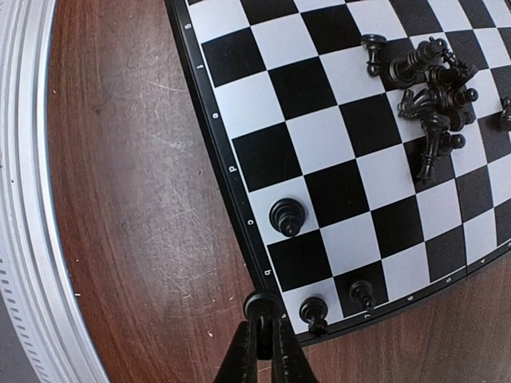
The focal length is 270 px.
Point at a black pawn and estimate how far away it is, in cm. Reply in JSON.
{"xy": [286, 213], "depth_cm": 14.1}
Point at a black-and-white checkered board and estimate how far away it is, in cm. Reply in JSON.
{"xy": [318, 136], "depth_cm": 14.6}
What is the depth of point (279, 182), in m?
0.149
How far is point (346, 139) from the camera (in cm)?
14.5
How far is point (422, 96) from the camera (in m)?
0.129
